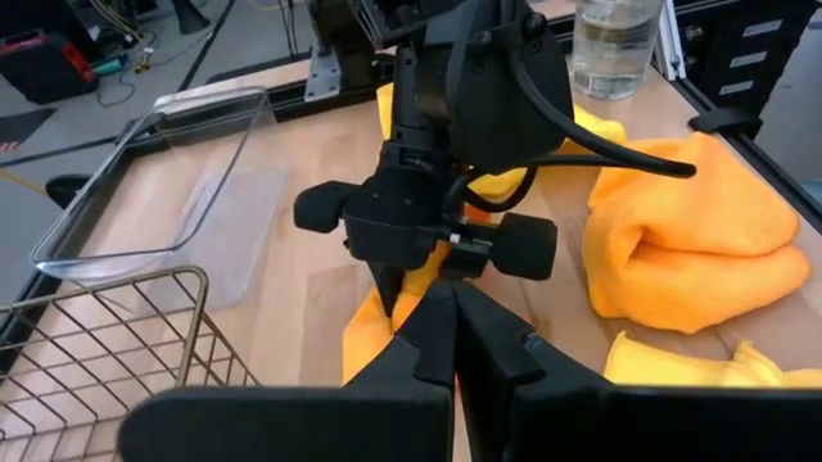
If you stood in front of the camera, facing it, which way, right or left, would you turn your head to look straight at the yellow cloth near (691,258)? Left
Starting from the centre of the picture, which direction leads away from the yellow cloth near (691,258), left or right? Left
